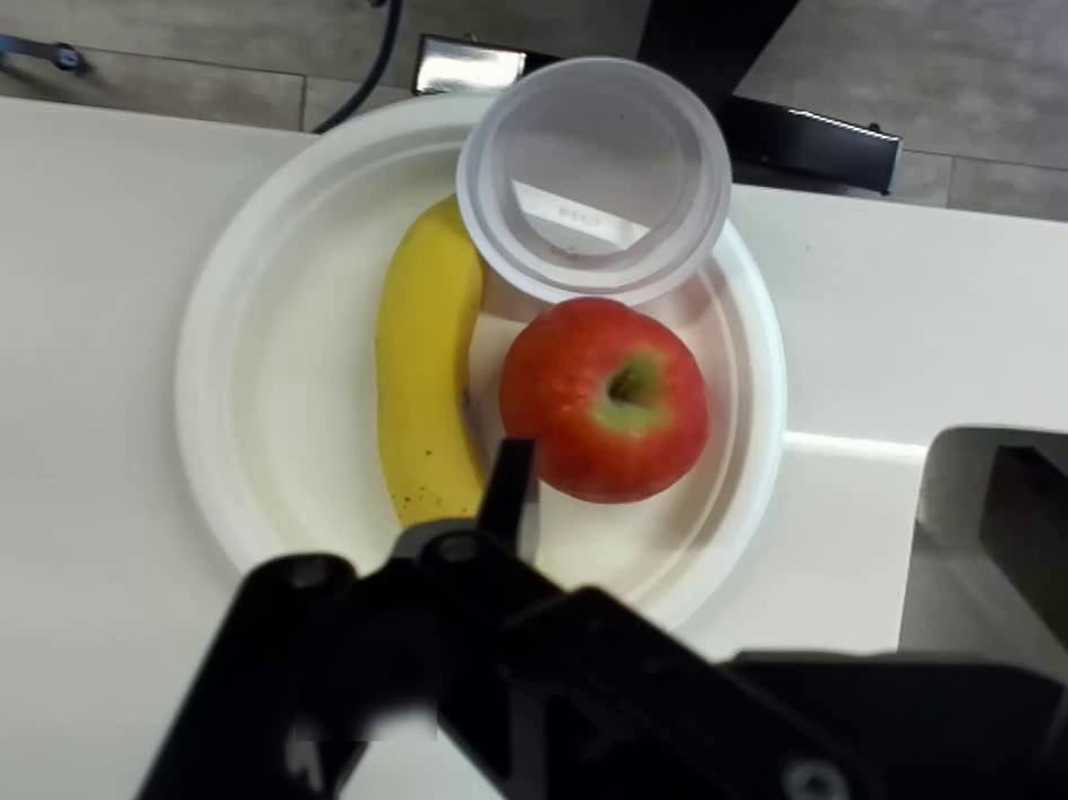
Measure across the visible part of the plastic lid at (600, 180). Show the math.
Actual span ≈ 9.3 cm
Endpoints: (456, 176), (730, 184)
Apparent span = √((730 - 456)² + (184 - 176)²) = 274 px
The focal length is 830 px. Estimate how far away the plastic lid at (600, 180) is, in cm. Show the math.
Distance = focal length × actual span / apparent span = 830 × 9.3 / 274 = 28.2 cm
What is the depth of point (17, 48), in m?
1.098
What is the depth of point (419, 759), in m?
0.338
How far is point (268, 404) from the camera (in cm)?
32.1
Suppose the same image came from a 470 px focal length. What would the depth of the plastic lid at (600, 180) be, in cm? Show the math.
Distance = focal length × actual span / apparent span = 470 × 9.3 / 274 = 16.0 cm
